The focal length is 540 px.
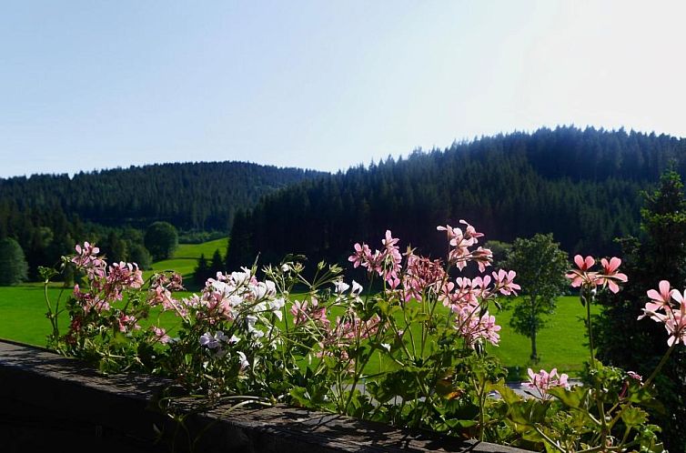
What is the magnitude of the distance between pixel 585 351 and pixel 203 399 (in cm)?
3675

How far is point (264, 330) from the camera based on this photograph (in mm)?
1435

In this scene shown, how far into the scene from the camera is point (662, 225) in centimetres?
980

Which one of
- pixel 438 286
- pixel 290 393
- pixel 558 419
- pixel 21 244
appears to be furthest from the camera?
pixel 21 244

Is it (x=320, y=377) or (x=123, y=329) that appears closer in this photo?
(x=320, y=377)

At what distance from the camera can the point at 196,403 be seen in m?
1.13

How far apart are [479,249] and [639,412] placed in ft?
2.08

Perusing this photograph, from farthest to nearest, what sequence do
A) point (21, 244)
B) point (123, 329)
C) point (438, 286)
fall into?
point (21, 244) > point (123, 329) > point (438, 286)

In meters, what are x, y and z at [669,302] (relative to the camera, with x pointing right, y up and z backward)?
(0.54, -0.13, -0.89)

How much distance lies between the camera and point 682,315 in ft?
2.84

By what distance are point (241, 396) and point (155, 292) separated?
0.76m

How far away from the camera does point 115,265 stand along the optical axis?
191 centimetres

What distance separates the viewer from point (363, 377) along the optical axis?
1188 millimetres

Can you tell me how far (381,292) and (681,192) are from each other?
36.4ft

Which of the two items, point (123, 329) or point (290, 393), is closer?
point (290, 393)

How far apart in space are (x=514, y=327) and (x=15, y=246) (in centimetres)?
6552

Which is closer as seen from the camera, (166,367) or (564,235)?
(166,367)

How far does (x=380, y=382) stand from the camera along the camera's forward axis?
110 centimetres

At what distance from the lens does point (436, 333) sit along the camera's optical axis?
3.90 ft

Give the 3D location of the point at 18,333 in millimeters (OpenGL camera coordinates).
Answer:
(-20975, -6913, -34781)

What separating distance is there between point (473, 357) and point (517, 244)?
111 feet

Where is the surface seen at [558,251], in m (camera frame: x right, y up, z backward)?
(13.18, -1.53, -32.94)

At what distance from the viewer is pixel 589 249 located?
238 ft
